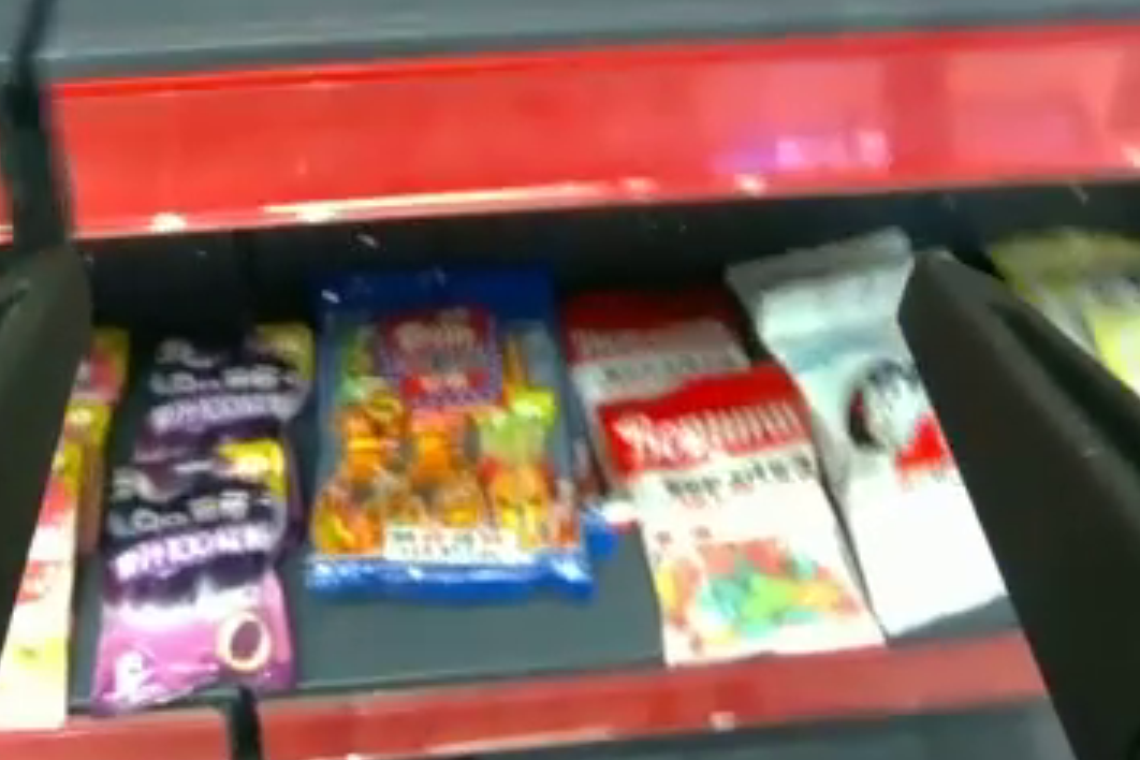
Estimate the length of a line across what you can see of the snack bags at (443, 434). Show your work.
Physical span ≈ 15.5 cm
Endpoints: (320, 434), (578, 434)
Span in pixels = 578 − 320 = 258 px
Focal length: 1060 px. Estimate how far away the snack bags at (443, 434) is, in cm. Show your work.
Distance = focal length × physical span ÷ span in pixels = 1060 × 15.5 ÷ 258 = 63.7 cm
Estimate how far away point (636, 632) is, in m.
0.58
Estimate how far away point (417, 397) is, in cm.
64.8
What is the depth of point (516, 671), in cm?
57.0
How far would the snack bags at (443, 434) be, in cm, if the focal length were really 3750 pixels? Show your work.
Distance = focal length × physical span ÷ span in pixels = 3750 × 15.5 ÷ 258 = 225.3 cm
